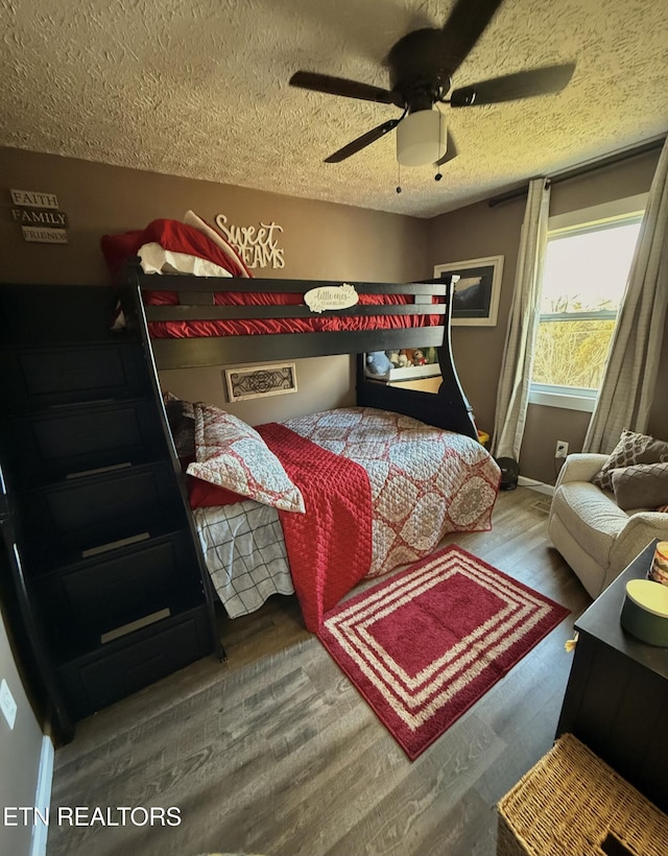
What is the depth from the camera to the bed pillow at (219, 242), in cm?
144.6
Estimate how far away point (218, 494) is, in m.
1.521
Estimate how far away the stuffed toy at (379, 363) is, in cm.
318.0
